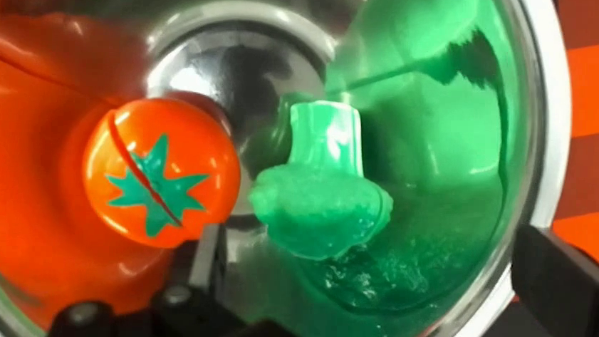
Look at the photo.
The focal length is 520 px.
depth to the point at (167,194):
204 millimeters
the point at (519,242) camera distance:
161 millimeters
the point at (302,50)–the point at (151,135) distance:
74 millimeters
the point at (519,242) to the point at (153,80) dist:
153 millimeters
